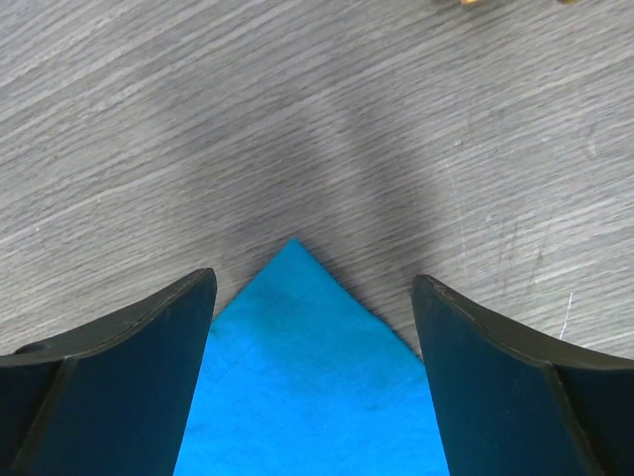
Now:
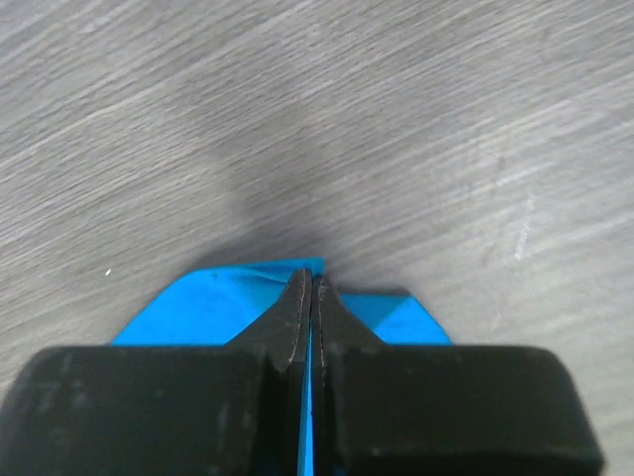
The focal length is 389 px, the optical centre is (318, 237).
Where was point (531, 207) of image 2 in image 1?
[570, 306]
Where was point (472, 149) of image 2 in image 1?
[508, 244]
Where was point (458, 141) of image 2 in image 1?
[493, 235]
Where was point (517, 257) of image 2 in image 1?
hidden
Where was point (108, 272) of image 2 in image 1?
hidden
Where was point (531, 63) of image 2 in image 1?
[575, 159]
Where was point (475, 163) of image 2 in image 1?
[512, 258]
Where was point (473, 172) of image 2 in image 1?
[508, 267]
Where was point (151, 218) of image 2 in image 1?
hidden
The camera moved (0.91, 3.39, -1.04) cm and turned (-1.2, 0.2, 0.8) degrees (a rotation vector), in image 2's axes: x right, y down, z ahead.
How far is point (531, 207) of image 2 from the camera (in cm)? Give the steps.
Same point in image 1: (570, 306)
Lens distortion: small
Without the rotation = (570, 306) rotated by (1.2, -0.2, -0.8) degrees = (568, 294)
Parallax in y = 294 - 207 = 87 px
Pixels from centre = 294 - 237 = 57 px
Depth = (focal length * move down - pixels from centre * move ahead) / parallax = (389 * 3.39 - 57 * (-1.04)) / 87 = (1318.71 - (-59.28)) / 87 = 1377.99 / 87 = 15.8 cm
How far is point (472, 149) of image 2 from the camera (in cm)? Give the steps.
Same point in image 1: (508, 244)
Lens distortion: small
Without the rotation = (508, 244) rotated by (1.2, -0.2, -0.8) degrees = (506, 233)
Parallax in y = 233 - 149 = 84 px
Pixels from centre = 233 - 237 = -4 px
Depth = (focal length * move down - pixels from centre * move ahead) / parallax = (389 * 3.39 - (-4) * (-1.04)) / 84 = (1318.71 - 4.16) / 84 = 1314.55 / 84 = 15.6 cm
